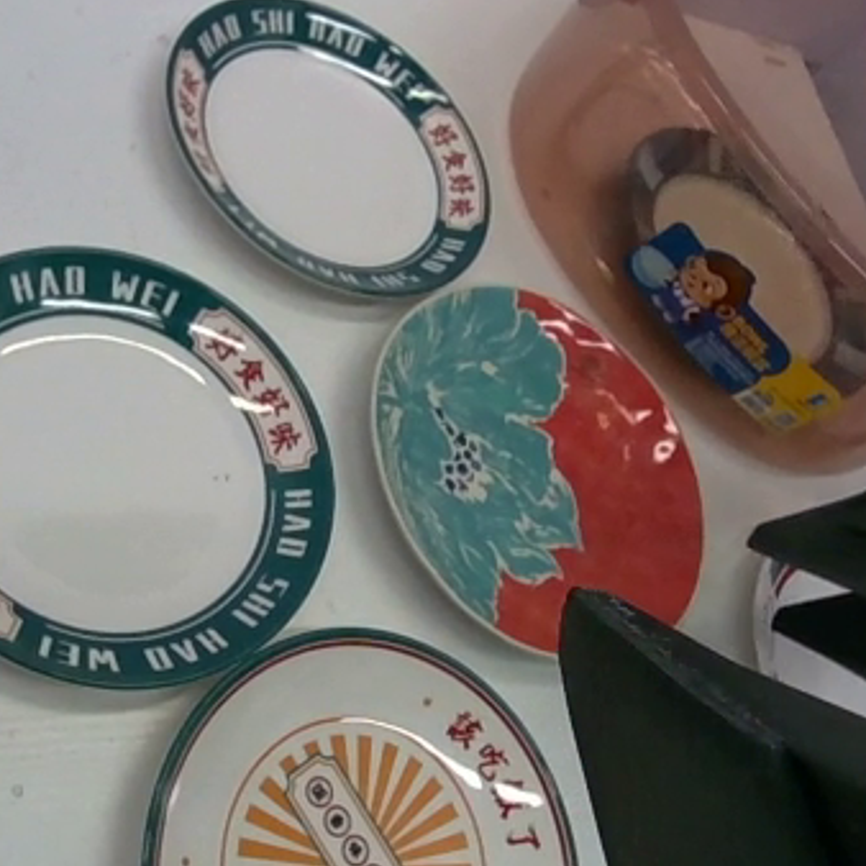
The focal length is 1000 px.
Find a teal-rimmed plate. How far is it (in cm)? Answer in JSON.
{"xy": [321, 134], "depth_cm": 56.1}
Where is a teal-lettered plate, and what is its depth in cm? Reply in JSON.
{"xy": [98, 449], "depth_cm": 42.8}
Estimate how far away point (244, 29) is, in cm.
55.4
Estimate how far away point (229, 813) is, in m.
0.395
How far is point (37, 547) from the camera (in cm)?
40.1
